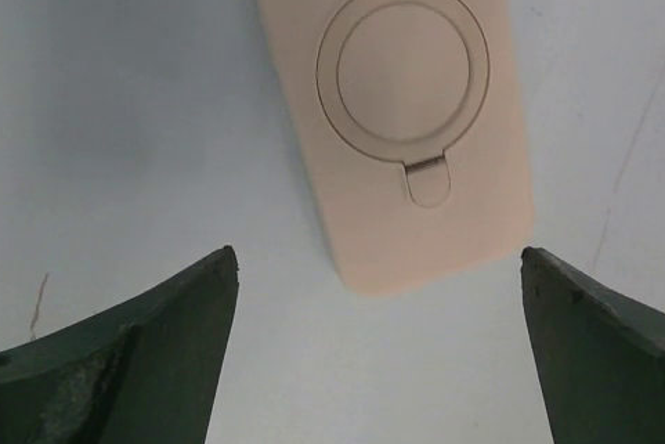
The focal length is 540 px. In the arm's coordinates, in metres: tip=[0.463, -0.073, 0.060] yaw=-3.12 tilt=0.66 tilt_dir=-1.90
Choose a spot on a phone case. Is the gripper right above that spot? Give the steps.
Phone case: pixel (400, 222)
Where the gripper would land: (348, 222)
Error right in the image ≈ 0.018 m
Error up in the image ≈ -0.001 m
Image right, in the arm's axes = (cos(yaw), sin(yaw)) = (cos(-3.12), sin(-3.12)) = (-1.000, -0.022)
Image up, in the arm's axes = (-sin(yaw), cos(yaw)) = (0.022, -1.000)
Move = error right × image right + error up × image up = 0.018 × (-1.000, -0.022) + (-0.001) × (0.022, -1.000) = (-0.018, 0.001) m
Target = tip + move = (0.463, -0.073) + (-0.018, 0.001) = (0.445, -0.072) m
Length of the move = √((-0.018)² + 0.001²) = 0.018 m
Lined up (within 0.02 m)? 0.018 < 0.02, so yes
